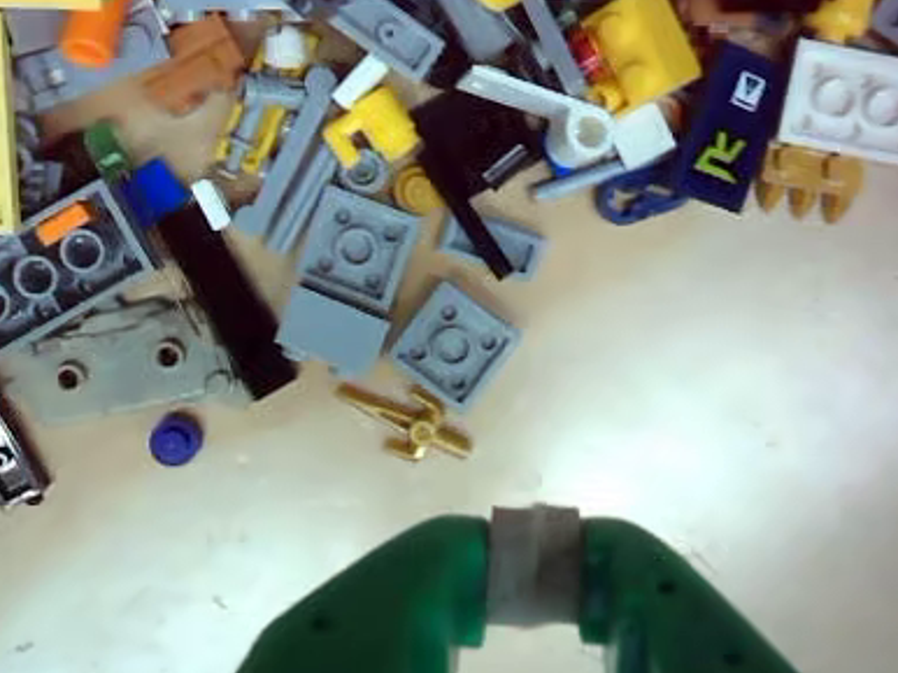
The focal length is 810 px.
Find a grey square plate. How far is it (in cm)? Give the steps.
Pixel: (457, 341)
Endpoints: (422, 385), (482, 305)
Apparent size = √((482 − 422)² + (385 − 305)²) = 100 px
Actual size ≈ 1.7 cm
Depth = focal length × actual size ÷ apparent size = 810 × 1.7 ÷ 100 = 13.8 cm
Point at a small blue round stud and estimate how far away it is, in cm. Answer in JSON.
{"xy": [177, 436], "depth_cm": 13.6}
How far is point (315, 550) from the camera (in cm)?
14.2
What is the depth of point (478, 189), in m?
0.134
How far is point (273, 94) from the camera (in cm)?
12.6
